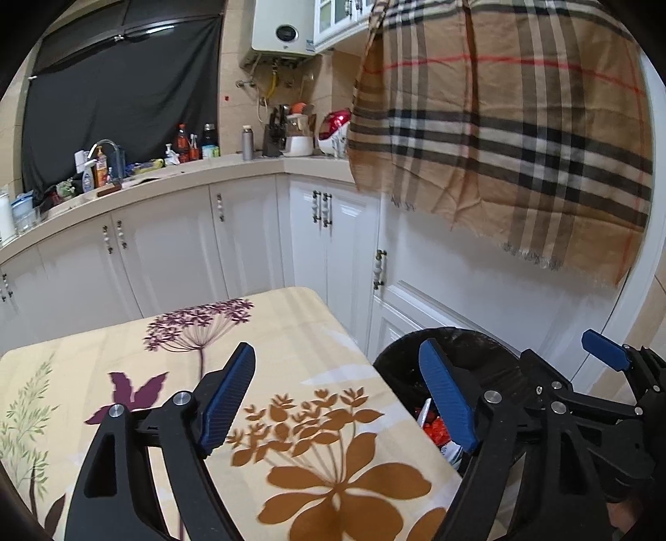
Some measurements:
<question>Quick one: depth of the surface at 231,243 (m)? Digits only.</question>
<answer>1.028</answer>
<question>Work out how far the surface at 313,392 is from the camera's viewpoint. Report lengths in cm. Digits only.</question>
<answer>22.7</answer>
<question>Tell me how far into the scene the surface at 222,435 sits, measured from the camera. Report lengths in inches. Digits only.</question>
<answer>2.8</answer>
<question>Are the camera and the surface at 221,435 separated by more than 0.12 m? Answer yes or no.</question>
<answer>no</answer>
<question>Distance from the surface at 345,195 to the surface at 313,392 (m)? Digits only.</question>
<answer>0.632</answer>
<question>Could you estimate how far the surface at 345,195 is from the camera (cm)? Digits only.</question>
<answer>74.4</answer>
